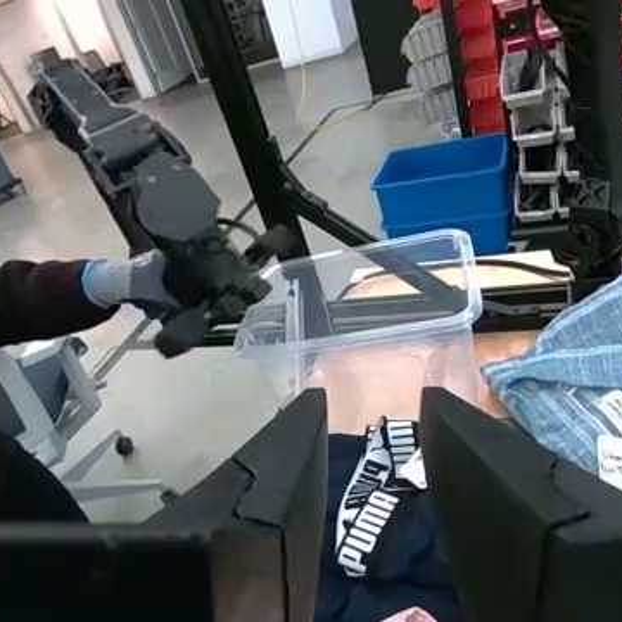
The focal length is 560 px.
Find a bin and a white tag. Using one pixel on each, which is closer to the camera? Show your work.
Bin: pixel (412, 337), depth ≈ 53.6 cm
White tag: pixel (619, 450), depth ≈ 46.0 cm
Compare the depths: 46.0 < 53.6
Answer: white tag
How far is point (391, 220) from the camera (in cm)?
235.9
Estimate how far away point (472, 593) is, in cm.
7.9
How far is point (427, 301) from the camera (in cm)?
69.6
